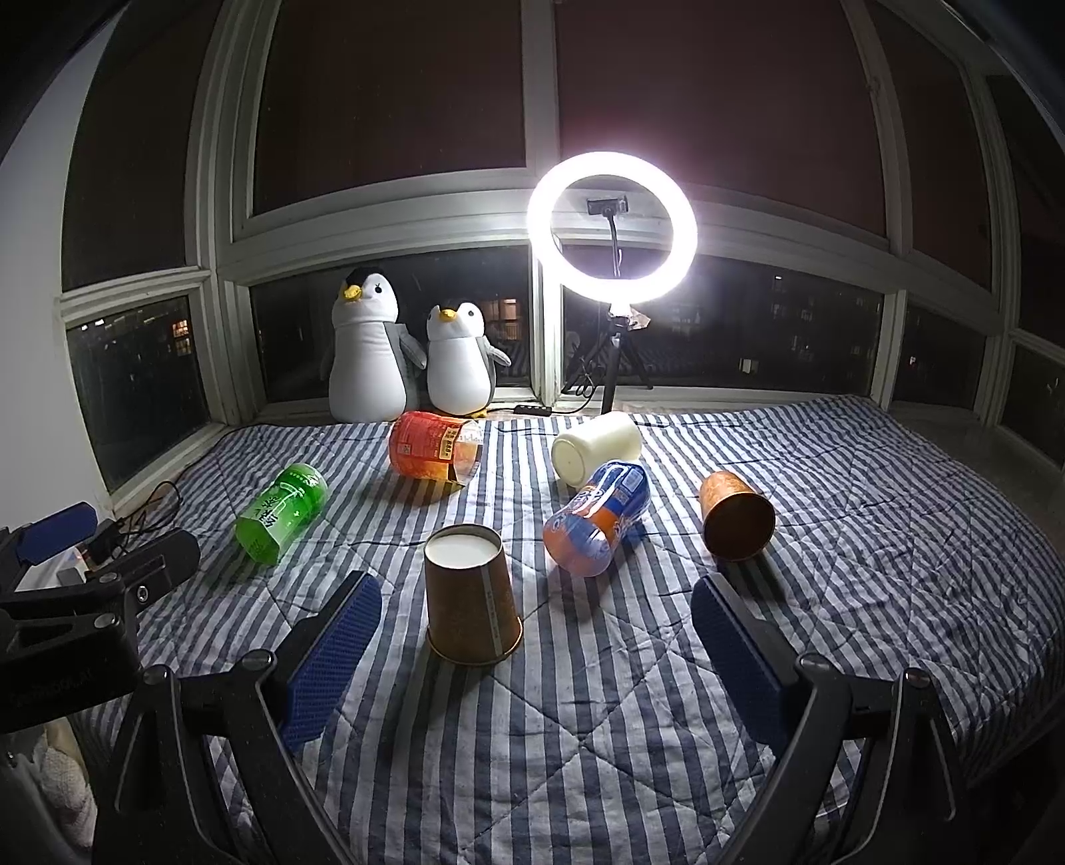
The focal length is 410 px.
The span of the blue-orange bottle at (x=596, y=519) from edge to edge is 56 mm.
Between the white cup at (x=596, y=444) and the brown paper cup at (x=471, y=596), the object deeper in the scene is the white cup.
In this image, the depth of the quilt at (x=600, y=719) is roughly 221 mm.
